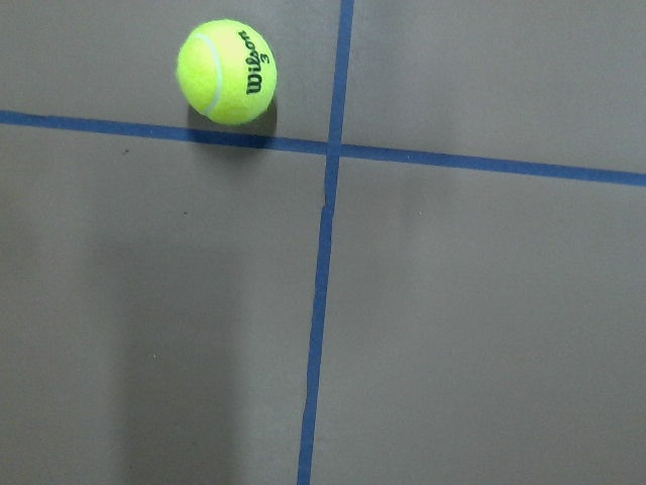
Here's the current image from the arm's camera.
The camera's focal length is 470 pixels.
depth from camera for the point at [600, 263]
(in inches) 14.7 in.
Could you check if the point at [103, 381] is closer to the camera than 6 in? No.
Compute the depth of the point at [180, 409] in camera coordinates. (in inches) 14.2 in.
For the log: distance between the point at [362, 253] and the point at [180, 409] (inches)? 7.3 in.
